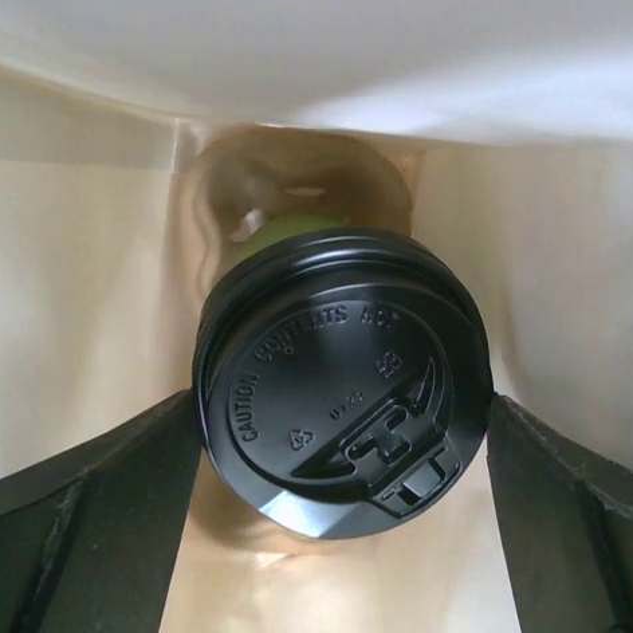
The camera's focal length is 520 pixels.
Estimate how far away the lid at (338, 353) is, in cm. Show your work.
Real size ≈ 8.5 cm
Edges: (316, 233), (371, 531)
Size in pixels = sqrt((371 - 316)^2 + (531 - 233)^2) = 303 px
Depth = focal length * real size / size in pixels = 520 * 8.5 / 303 = 14.6 cm
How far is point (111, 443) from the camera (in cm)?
10.0
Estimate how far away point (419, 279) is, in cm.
13.9
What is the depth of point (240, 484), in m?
0.140
